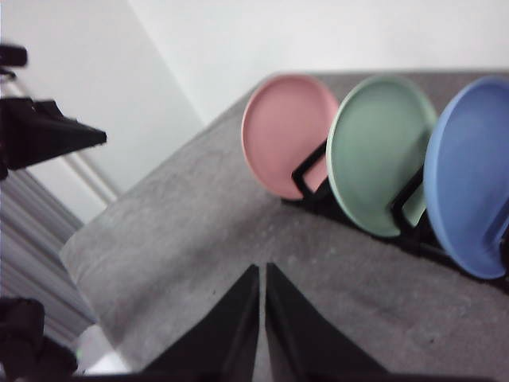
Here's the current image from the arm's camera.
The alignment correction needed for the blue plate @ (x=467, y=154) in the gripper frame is 21.1 cm right and 2.8 cm down.
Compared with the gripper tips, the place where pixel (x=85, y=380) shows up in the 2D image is lower.
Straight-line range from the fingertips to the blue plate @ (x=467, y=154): 33.1 cm.
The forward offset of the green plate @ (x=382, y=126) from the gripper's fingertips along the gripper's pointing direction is 35.1 cm.
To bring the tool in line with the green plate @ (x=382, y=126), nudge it right.
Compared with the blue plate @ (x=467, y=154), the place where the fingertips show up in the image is lower.
